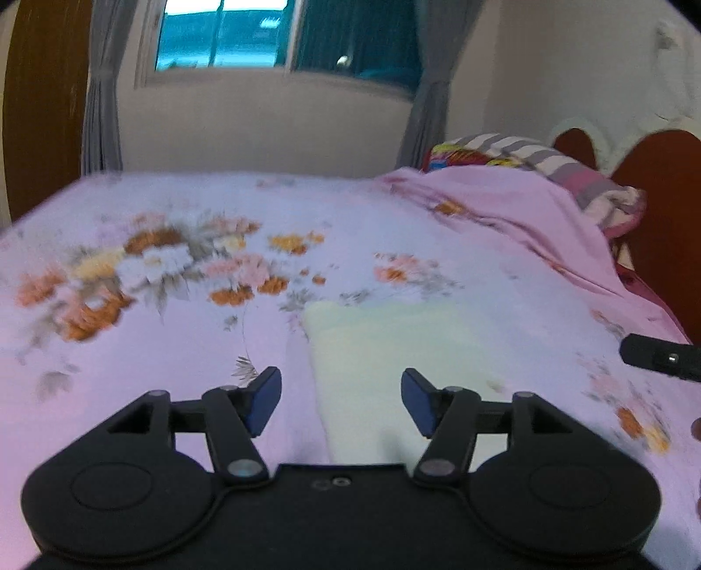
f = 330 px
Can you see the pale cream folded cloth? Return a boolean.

true

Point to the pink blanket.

(526, 219)

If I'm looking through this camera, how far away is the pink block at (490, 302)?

I can't answer that: there isn't a pink block in the photo.

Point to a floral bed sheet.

(174, 262)

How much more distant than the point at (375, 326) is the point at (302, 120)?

The point at (302, 120) is 1.166 m farther back.

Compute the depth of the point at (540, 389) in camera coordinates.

0.345 m from the camera.

